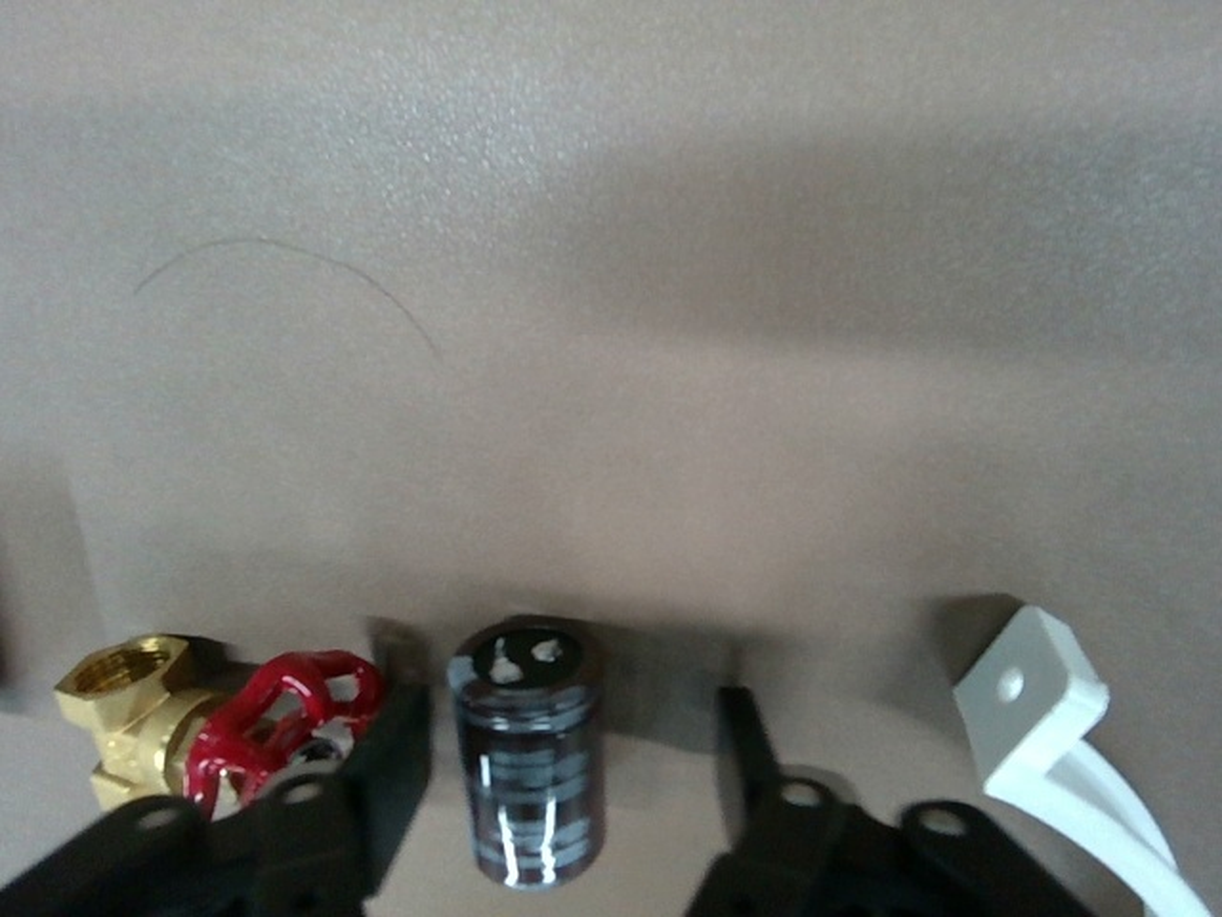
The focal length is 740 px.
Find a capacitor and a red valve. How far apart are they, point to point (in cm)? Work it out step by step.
Capacitor: at (524, 677), depth: about 13.8 cm
Red valve: at (235, 746), depth: about 13.1 cm
Gap across the image: about 5.2 cm
Depth gap = 13.8 - 13.1 = 0.7 cm
Distance = sqrt(gap across the image^2 + depth gap^2) = sqrt(5.2^2 + 0.7^2) = 5.2 cm
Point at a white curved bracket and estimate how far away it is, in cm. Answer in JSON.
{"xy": [1033, 696], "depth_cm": 12.1}
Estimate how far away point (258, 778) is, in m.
0.131
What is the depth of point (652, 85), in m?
0.118
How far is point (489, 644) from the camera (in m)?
0.146
